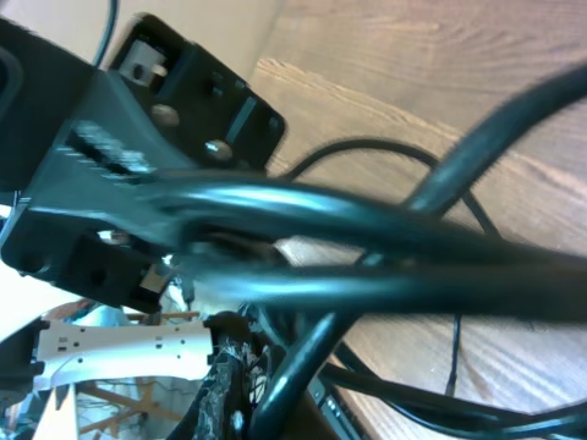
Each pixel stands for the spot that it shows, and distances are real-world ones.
> how far apart the spot at pixel (137, 67) and the spot at pixel (553, 174)
Somewhere around 414mm.
> the depth at the spot at pixel (382, 147)?
Around 581mm.
> In terms of distance to the camera, which is greater: the spot at pixel (384, 174) or the spot at pixel (553, 174)?
I'd go with the spot at pixel (384, 174).
> Guess how far the spot at pixel (137, 67) is from the lens.
Estimated at 132mm.
> What's the camera depth reading for the spot at pixel (4, 322)?
Somewhere near 301mm.
> Estimate how far from the lens the spot at pixel (272, 28) is.
925mm, roughly.
> how far the spot at pixel (382, 147) from the spot at pixel (190, 115)
Approximately 481mm.
> What's the depth to the spot at pixel (190, 115)?
It's about 134mm away.
